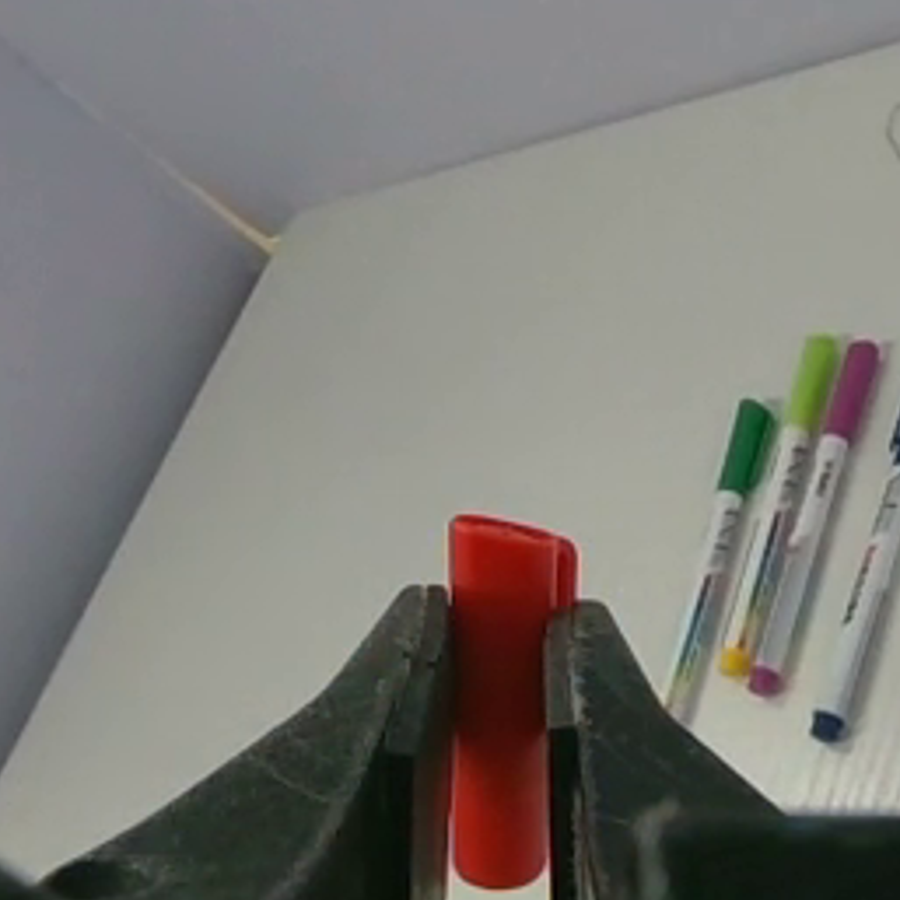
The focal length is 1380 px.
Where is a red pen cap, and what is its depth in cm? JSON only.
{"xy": [513, 572], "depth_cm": 14.4}
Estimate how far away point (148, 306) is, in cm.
92.1
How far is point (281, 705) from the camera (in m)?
0.640
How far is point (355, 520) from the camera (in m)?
0.685
